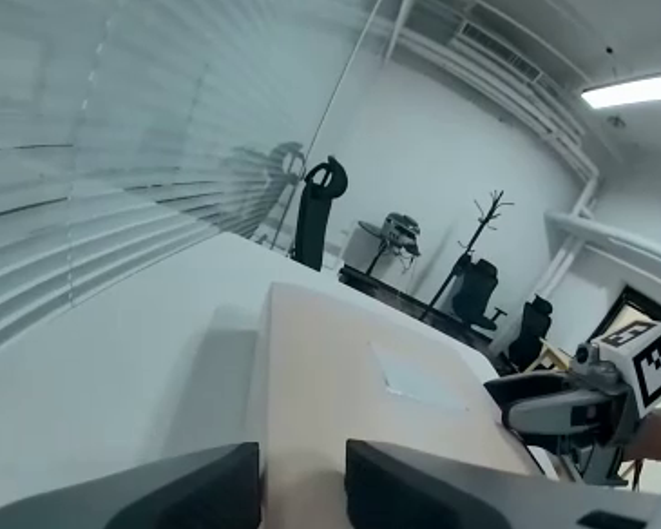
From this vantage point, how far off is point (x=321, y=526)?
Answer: around 7.2 centimeters
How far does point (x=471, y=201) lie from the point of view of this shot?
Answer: around 353.1 centimeters
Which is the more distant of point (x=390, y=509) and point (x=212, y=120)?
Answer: point (x=212, y=120)
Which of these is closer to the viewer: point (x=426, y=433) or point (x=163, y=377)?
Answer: point (x=426, y=433)
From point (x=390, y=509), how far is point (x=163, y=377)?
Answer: around 19.6 centimeters
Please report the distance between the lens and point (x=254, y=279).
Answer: around 39.9 centimeters
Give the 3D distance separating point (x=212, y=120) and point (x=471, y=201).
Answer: around 384.1 centimeters
